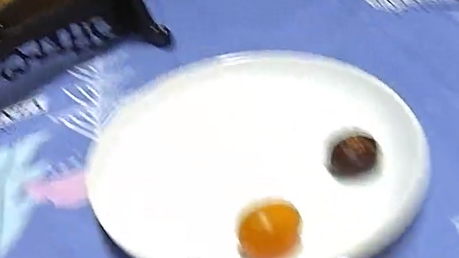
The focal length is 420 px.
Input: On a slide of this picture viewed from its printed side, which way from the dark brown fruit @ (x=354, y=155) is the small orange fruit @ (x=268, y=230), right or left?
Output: left
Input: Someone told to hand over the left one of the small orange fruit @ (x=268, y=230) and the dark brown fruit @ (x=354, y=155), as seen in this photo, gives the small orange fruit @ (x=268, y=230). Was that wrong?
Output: no
